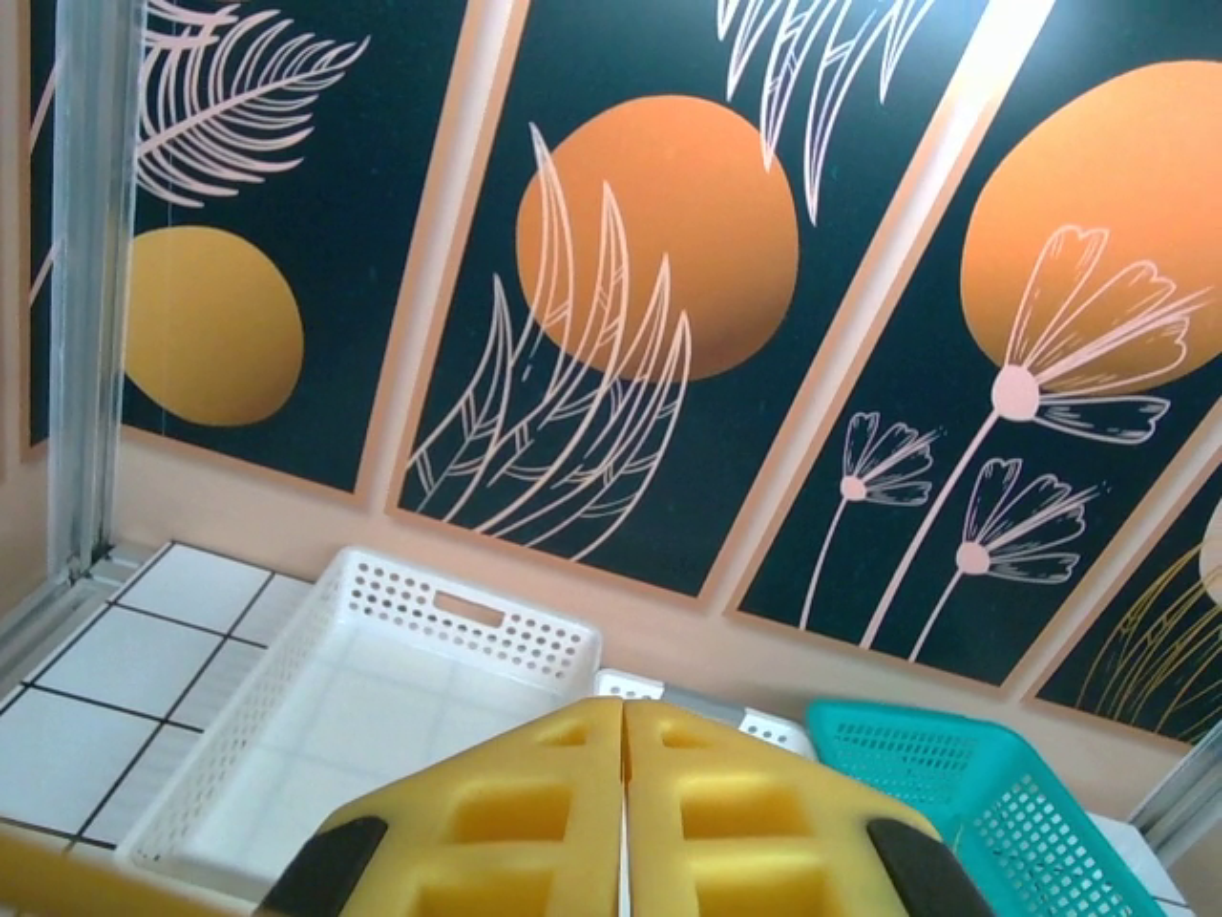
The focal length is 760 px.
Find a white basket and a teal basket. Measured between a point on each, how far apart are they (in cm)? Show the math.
White basket: pixel (379, 682), depth ≈ 66.9 cm
Teal basket: pixel (1012, 822), depth ≈ 72.3 cm
Offset in the image plane ≈ 61.4 cm
Depth offset = 72.3 - 66.9 = 5.4 cm
Straight-line distance = √(offset in the image plane² + depth offset²) = √(61.4² + 5.4²) = 61.6 cm
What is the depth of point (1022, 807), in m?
0.718
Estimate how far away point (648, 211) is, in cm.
59.4
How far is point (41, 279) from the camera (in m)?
0.572
